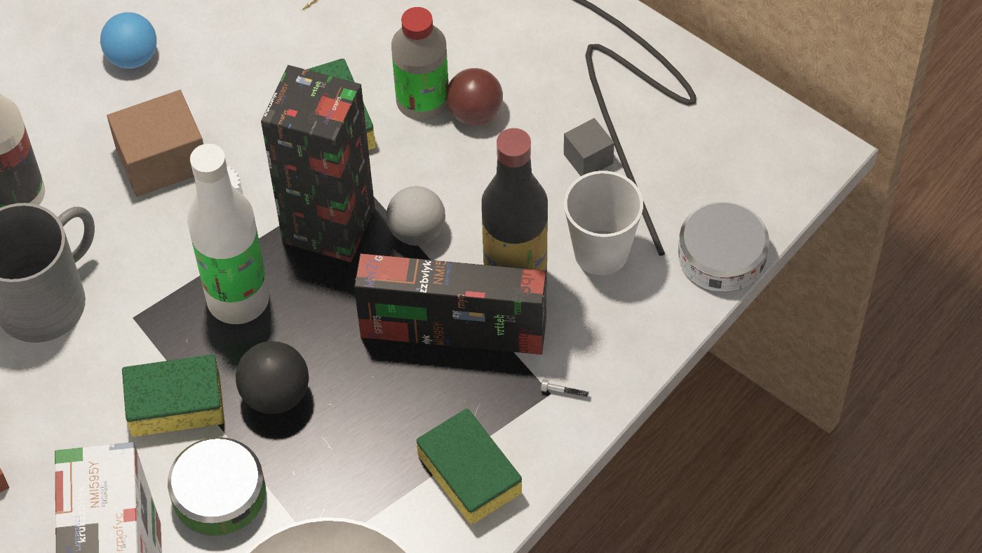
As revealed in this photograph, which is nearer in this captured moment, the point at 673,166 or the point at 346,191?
the point at 346,191

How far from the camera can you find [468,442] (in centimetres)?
198.8

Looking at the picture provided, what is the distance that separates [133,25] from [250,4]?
13.9 centimetres

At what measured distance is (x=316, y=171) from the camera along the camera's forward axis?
2010mm

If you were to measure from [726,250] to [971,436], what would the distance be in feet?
2.50

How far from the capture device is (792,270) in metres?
2.51

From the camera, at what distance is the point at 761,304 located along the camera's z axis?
8.575ft

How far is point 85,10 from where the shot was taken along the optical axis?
2298mm

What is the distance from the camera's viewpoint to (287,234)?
6.963ft

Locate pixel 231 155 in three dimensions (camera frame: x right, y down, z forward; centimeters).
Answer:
(-25.8, -12.0, 219.8)

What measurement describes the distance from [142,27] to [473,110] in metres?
0.35

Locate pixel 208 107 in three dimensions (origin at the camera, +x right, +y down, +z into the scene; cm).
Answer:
(-28.4, -17.0, 222.9)

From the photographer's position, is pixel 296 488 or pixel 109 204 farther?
pixel 109 204

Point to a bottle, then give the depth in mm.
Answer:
(225, 241), 1975 mm

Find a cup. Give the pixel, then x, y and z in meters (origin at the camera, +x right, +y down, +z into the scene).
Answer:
(602,220), at (0.107, -0.054, 2.126)

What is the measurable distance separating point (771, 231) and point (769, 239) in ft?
0.14

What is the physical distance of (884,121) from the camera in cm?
219.1

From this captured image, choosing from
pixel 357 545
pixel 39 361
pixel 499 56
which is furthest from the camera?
pixel 499 56

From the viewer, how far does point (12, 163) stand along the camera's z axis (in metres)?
2.10
